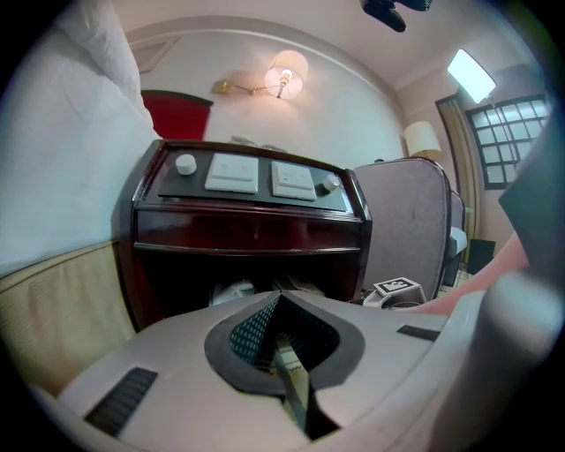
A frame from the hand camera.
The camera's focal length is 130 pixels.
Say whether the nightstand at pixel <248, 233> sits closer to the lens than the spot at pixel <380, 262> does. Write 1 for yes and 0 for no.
1

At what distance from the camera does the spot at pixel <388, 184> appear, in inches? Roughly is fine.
Close to 20in.

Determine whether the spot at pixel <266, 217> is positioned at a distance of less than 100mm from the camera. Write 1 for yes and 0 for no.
0

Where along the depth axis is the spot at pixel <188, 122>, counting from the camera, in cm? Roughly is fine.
The depth is 55cm.

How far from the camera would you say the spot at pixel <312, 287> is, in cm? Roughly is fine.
Around 35cm.

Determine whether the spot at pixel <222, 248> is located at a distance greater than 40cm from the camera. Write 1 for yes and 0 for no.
0

